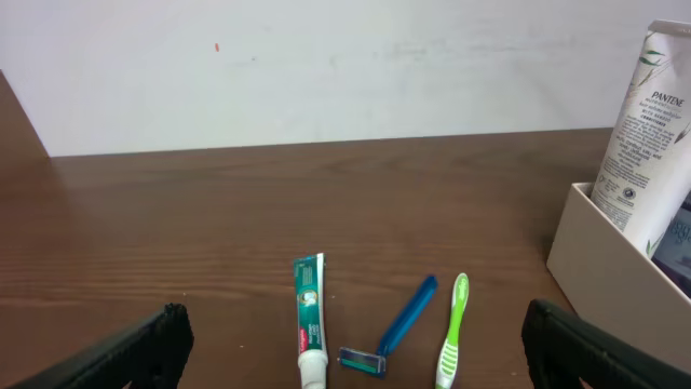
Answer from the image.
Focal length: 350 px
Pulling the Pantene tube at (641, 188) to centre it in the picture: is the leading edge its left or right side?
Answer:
Left.
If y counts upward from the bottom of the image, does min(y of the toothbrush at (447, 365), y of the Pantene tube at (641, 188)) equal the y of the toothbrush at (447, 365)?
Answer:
Yes.
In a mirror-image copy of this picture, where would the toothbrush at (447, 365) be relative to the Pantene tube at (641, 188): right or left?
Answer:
Right.
